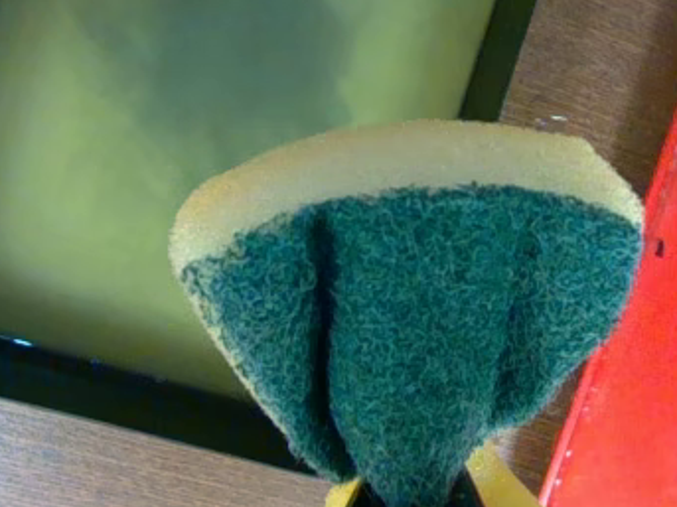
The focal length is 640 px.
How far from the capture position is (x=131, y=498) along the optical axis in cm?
26.9

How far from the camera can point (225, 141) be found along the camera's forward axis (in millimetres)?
251

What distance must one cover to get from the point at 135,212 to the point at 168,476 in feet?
0.353

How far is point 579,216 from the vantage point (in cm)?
6.3

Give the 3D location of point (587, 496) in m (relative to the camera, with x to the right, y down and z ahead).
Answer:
(0.110, 0.108, 0.270)

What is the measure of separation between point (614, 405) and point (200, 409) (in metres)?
0.174

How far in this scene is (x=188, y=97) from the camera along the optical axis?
0.249 metres

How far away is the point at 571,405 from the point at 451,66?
151 millimetres

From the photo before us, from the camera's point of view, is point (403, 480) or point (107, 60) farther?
point (107, 60)

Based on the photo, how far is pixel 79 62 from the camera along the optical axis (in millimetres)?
247

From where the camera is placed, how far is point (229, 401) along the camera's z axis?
0.853 ft

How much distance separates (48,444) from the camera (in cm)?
26.6

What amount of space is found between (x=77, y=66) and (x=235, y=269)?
0.682 ft

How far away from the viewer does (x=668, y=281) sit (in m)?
0.260

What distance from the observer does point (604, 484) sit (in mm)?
270

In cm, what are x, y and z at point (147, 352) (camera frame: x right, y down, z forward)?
(-7.3, 3.8, 25.9)

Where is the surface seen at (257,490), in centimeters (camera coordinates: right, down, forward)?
(-3.3, 9.9, 27.0)

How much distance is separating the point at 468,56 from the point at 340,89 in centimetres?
5.2

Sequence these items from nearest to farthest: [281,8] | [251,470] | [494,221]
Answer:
[494,221]
[281,8]
[251,470]

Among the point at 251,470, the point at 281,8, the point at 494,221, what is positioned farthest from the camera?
the point at 251,470

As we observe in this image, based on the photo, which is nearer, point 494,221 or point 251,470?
point 494,221

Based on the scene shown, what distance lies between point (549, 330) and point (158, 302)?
0.679ft
